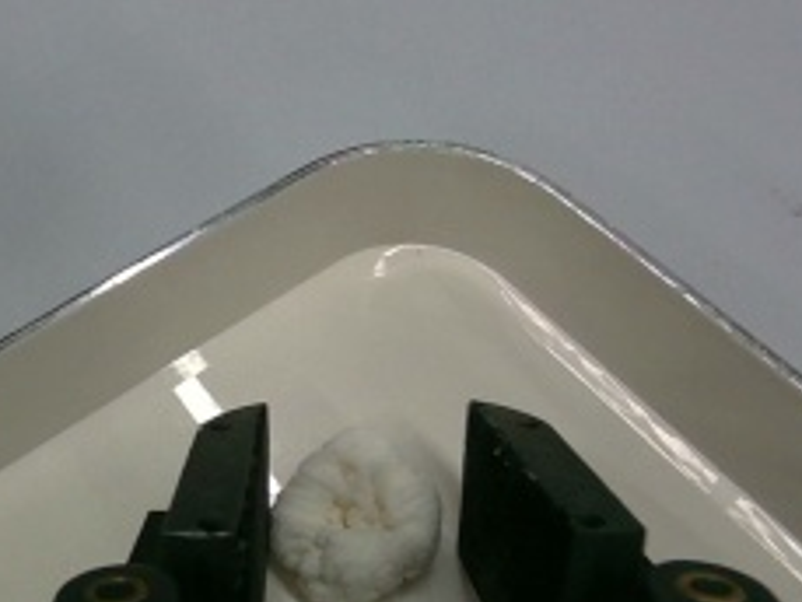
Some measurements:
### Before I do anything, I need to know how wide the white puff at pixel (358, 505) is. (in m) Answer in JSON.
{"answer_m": 0.021}

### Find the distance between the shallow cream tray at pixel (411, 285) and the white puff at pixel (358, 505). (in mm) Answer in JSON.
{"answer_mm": 50}

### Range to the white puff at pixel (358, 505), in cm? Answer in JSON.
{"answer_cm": 10.2}

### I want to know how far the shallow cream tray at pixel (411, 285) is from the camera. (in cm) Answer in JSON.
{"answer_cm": 13.5}

